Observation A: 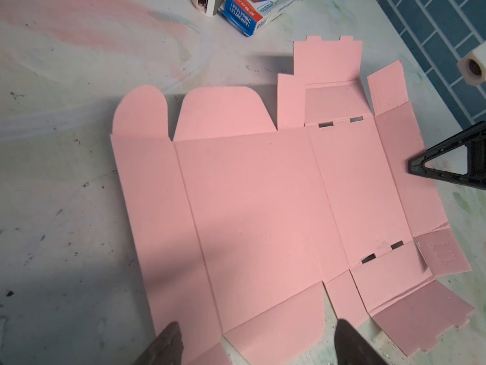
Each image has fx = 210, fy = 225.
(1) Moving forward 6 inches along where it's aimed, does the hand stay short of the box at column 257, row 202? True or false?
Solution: false
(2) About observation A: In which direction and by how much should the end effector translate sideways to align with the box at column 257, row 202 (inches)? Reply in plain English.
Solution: Something like 0.1 inches to the right.
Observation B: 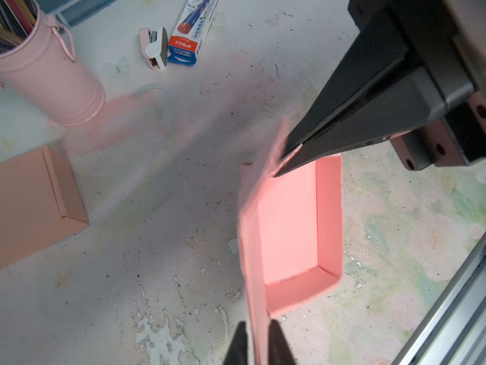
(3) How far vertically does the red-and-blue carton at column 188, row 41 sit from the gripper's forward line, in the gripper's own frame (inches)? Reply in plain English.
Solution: The red-and-blue carton at column 188, row 41 is 6.3 inches up.
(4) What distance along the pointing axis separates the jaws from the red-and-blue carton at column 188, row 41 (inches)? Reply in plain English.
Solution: That'd be 15.1 inches.
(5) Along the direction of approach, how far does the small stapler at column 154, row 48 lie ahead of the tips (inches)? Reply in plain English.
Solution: I'd say 14.0 inches.
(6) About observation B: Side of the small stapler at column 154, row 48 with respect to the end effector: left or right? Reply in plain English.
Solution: Left, as far as I can tell.
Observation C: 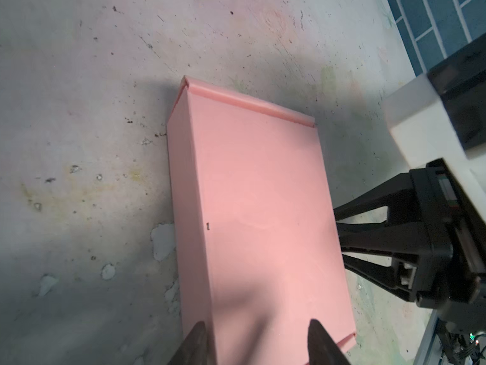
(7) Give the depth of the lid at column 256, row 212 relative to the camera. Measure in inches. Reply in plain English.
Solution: The depth is 4.6 inches.
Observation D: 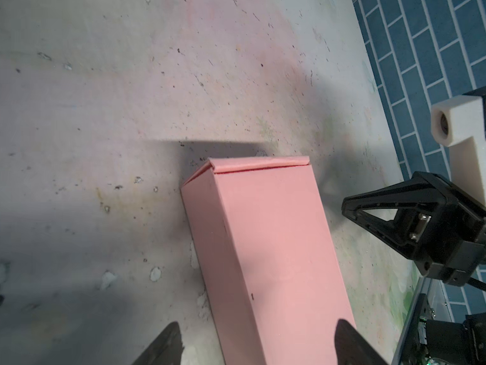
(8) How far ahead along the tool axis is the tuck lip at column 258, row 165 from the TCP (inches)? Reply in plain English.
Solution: 3.0 inches along the approach axis.
